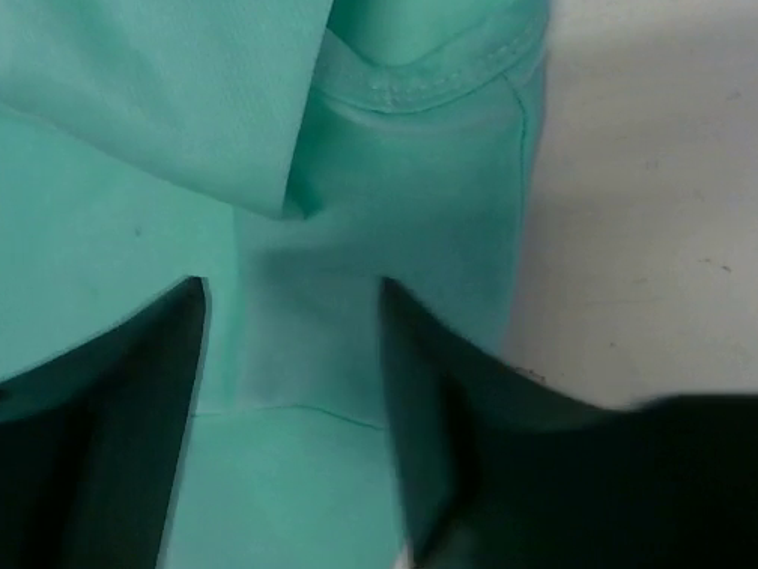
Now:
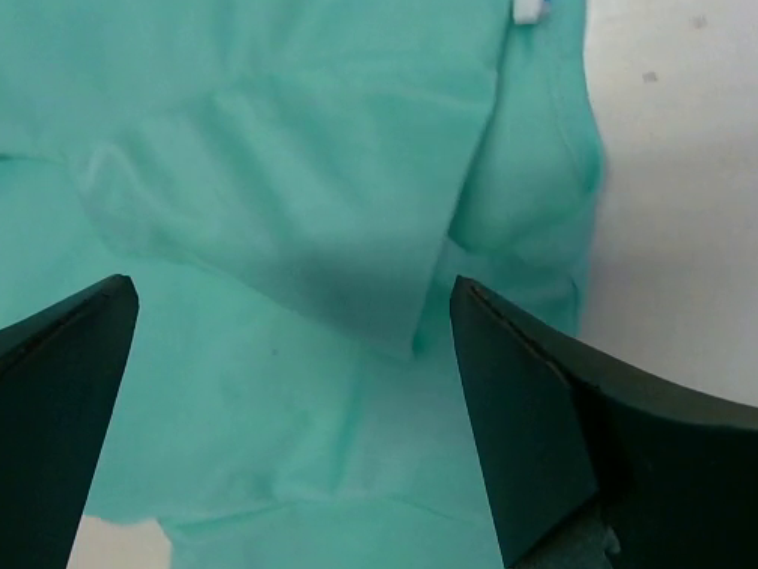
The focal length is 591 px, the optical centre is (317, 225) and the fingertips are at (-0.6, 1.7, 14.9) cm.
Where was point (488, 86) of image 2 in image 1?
out of view
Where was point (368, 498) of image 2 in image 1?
[265, 409]
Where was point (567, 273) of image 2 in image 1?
[511, 87]
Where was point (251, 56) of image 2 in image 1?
out of view
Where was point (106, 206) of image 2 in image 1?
out of view
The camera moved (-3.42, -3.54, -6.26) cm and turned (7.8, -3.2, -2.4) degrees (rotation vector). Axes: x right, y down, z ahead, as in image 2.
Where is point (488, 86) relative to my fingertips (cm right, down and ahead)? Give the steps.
In image 1: out of view, so can't triangulate
Depth ≈ 21.8 cm
Right of the camera = (x - centre x) × depth / focal length = (488 - 317) × 21.8 / 591 = 6.3 cm
Down from the camera = (y - centre y) × depth / focal length = (86 - 225) × 21.8 / 591 = -5.1 cm
Offset = (right, down, depth) - fingertips = (6.3, -5.1, 21.8) - (-0.6, 1.7, 14.9) = (6.9, -6.8, 6.9) cm
Would the fingertips close on that exact spot? no
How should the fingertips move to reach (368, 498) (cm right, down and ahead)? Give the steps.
In image 1: (265, 409)
Lens distortion: small
With the camera's turn undone = (265, 409) rotated by (-7.8, 3.2, 2.4) degrees = (286, 499)
Parallax in x = 286 - 368 = -82 px
Pixels from centre = 286 - 317 = -31 px
Depth = (focal length × move right - pixels from centre × move ahead) / parallax = (591 × (-3.42) - (-31) × (-6.26)) / (-82) = (-2021.22 - 194.06) / (-82) = -2215.28 / (-82) = 27.0 cm
Right of the camera = (x - centre x) × depth / focal length = (368 - 317) × 27.0 / 591 = 2.3 cm
Down from the camera = (y - centre y) × depth / focal length = (498 - 225) × 27.0 / 591 = 12.5 cm
Offset = (right, down, depth) - fingertips = (2.3, 12.5, 27.0) - (-0.6, 1.7, 14.9) = (2.9, 10.8, 12.1) cm
Would the fingertips close on that exact spot? no
